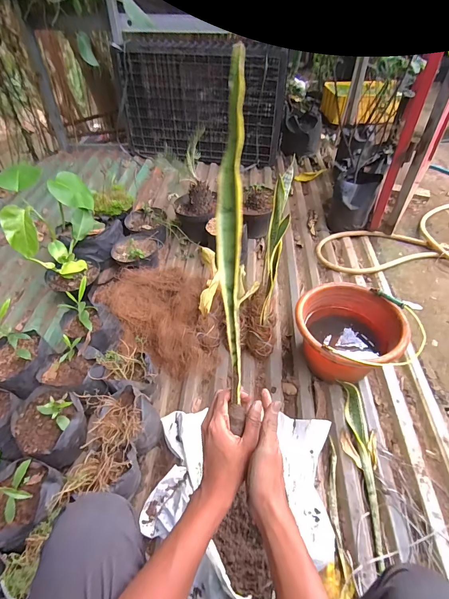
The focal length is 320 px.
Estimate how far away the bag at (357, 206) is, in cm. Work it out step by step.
Opposite edges: (360, 173), (360, 230)
True size ≈ 23.7 cm
Size in the image = 230 − 173 = 57 px
Distance from the camera = focal length × true size / size in the image = 320 × 23.7 / 57 = 133.1 cm
